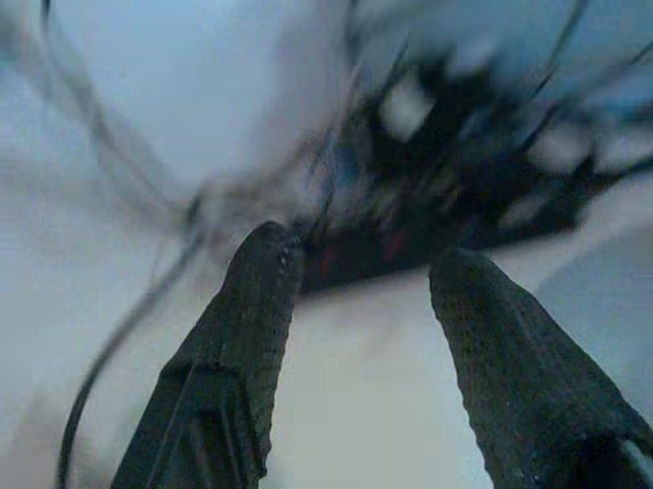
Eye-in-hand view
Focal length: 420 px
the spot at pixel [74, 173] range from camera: 0.342m.
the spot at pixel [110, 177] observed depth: 0.360m.
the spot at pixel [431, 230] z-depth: 0.301m.
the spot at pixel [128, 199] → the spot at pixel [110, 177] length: 0.023m.
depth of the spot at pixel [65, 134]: 0.336m.
